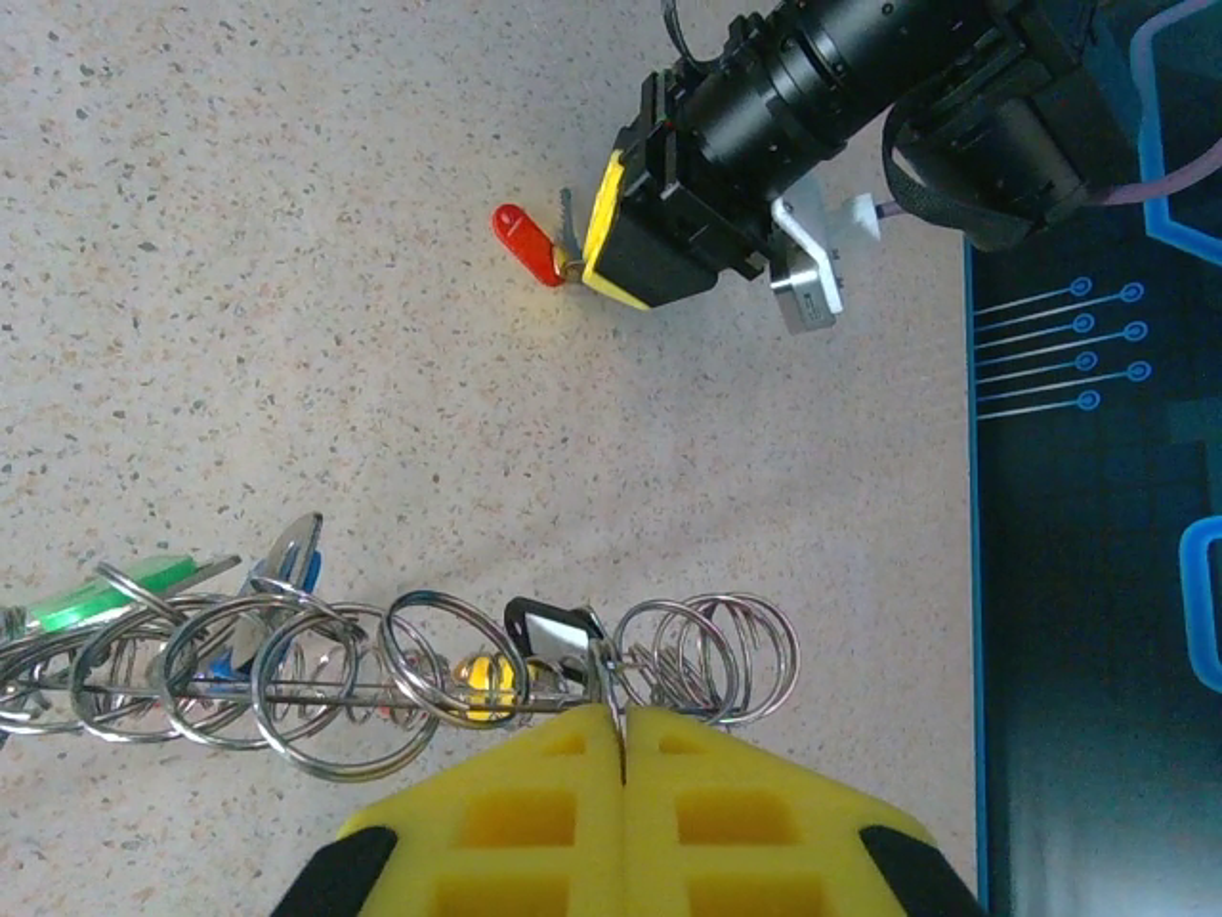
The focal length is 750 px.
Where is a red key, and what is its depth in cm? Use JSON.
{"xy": [520, 234], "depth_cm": 36.8}
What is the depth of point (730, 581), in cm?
44.4
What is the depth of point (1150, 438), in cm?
61.0
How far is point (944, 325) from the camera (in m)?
0.675
